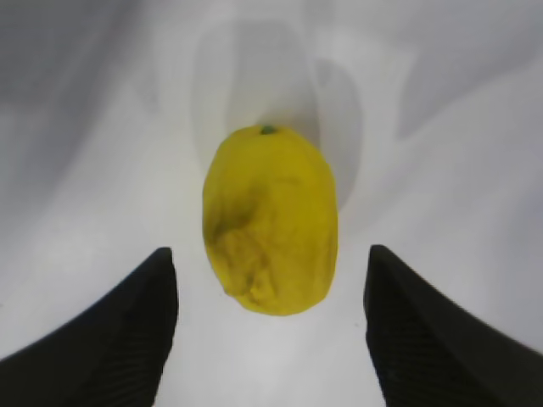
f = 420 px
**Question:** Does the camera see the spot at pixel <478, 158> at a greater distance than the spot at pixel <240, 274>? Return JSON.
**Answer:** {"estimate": true}

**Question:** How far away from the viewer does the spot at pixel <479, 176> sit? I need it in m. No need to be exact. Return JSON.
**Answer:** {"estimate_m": 0.18}

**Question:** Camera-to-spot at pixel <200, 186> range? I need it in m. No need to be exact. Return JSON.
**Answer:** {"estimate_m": 0.16}

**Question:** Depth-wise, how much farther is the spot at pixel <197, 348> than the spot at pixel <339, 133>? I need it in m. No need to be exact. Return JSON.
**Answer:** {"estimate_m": 0.04}

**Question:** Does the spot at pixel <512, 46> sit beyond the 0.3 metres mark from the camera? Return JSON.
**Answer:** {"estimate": false}

